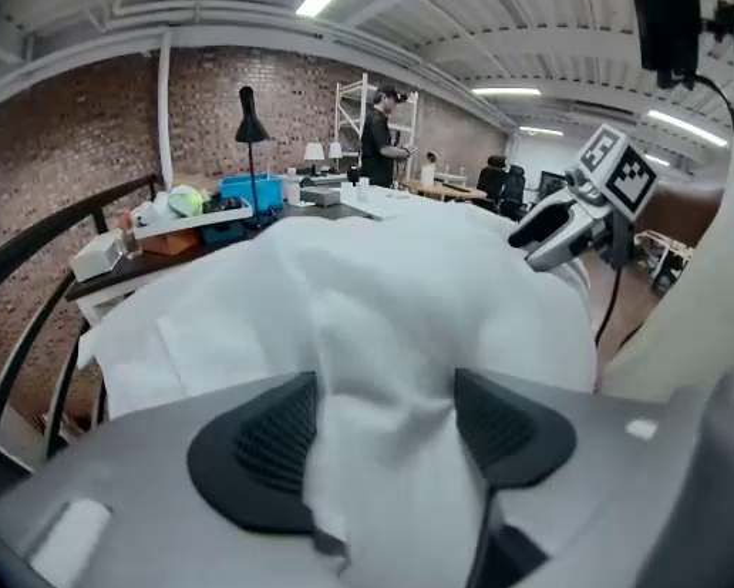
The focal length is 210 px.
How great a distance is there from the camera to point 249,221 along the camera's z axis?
0.768 metres

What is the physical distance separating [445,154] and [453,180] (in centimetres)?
67.2

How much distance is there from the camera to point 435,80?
2.634 metres

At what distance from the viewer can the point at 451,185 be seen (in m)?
2.174

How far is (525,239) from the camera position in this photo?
251 mm

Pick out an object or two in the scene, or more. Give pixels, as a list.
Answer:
- pillowcase (394, 338)

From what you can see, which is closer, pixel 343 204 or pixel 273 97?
pixel 343 204

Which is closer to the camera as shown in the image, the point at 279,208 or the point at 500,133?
the point at 279,208

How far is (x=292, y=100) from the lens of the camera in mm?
1992

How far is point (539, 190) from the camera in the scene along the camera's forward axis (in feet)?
15.331

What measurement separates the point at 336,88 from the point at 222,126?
62.29 inches

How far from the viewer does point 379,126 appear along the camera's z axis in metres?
1.485

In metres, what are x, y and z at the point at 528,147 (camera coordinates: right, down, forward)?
(4.606, -4.095, 4.345)

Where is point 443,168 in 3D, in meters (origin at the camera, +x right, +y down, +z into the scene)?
(1.670, -2.746, 4.092)

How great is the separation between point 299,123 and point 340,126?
59.2 centimetres

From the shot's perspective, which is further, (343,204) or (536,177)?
(536,177)

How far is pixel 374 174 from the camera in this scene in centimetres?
168.0

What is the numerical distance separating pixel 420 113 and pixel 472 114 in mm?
1982
